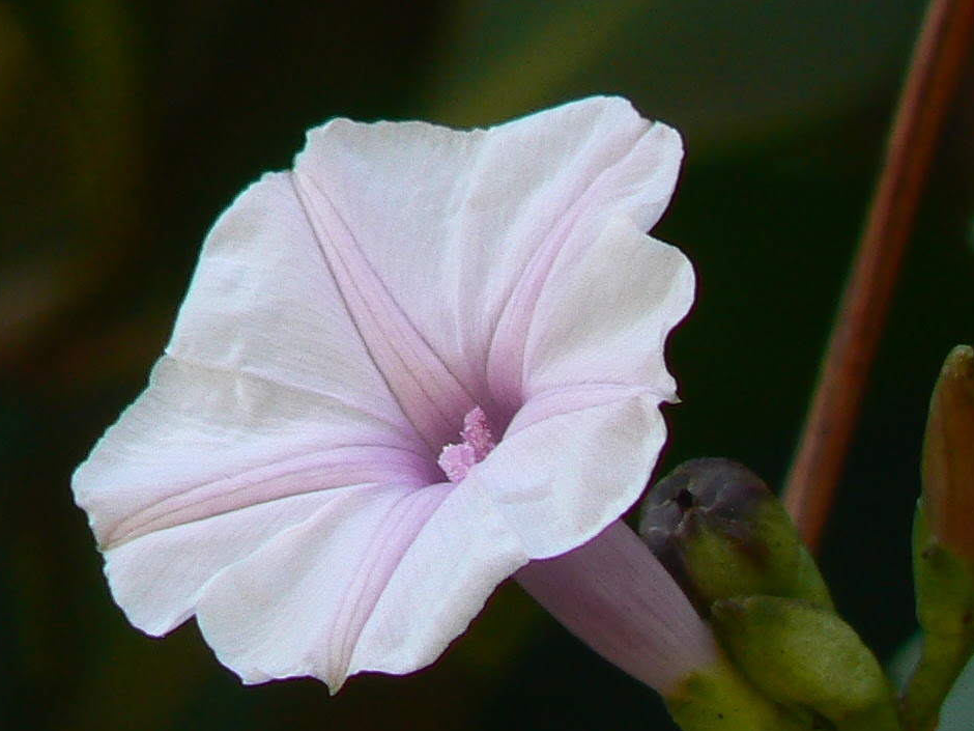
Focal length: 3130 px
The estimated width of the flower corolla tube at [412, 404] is 4.2 centimetres.
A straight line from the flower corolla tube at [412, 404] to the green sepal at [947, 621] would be 3.5 centimetres long.
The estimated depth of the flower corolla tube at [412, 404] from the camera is 19.2 centimetres.
